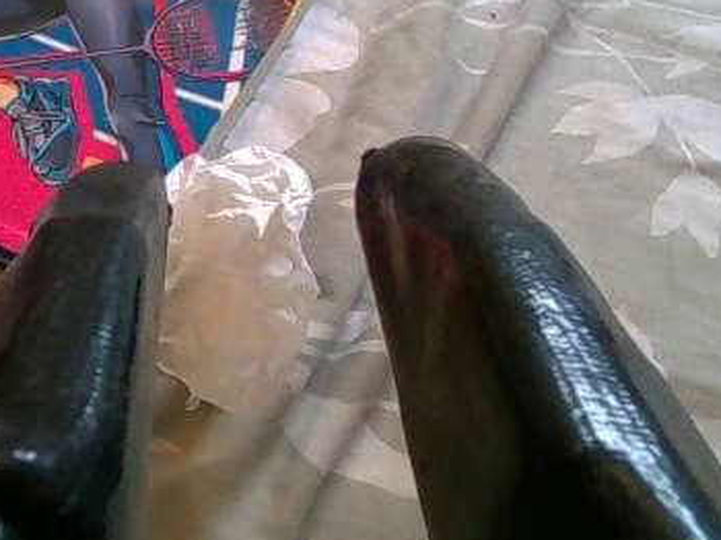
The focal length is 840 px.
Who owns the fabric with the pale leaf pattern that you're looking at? I can't tell from the photo who owns that fabric.
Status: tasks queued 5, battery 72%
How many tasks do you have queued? 5 tasks
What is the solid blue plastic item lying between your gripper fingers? The plastic item between my fingers isn't solid blue; it's clear and shiny, like a thin bag or wrapper.
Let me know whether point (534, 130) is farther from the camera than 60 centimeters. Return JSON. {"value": false}
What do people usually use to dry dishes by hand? A dish towel
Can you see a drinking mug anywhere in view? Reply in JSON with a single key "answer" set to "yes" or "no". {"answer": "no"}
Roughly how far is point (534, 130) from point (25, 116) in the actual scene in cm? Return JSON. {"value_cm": 16.4}
